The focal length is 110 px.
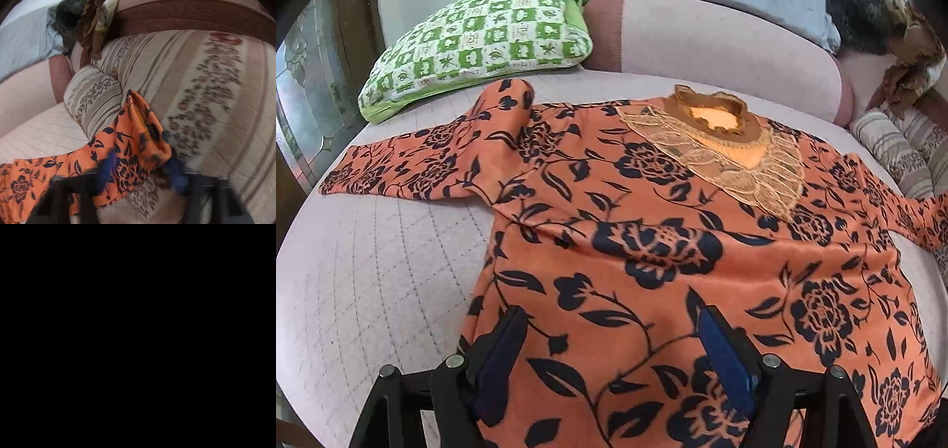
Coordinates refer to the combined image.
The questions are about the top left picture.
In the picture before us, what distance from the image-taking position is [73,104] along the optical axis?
27.0cm

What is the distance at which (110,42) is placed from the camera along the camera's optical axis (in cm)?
30.6

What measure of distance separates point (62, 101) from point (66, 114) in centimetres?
10.7

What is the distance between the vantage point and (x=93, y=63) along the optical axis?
0.352m

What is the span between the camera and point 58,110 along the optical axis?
1.108 ft

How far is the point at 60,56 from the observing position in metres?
0.383

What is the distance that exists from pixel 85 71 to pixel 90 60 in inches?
3.07

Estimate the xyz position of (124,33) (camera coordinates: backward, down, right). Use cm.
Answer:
(-27.8, -23.5, -4.0)

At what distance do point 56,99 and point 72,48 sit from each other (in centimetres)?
30.8

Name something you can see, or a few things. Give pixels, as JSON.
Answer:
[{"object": "sleeve", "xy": [129, 137]}]

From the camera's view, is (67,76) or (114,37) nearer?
(114,37)

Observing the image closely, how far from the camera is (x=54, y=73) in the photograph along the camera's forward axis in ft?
1.150

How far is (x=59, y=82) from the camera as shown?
369mm

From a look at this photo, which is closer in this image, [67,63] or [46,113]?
[46,113]

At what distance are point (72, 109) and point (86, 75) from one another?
4.70 inches

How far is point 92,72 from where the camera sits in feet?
1.024

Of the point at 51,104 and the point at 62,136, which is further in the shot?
the point at 51,104

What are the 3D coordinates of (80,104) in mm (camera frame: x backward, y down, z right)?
(-248, -21, -137)
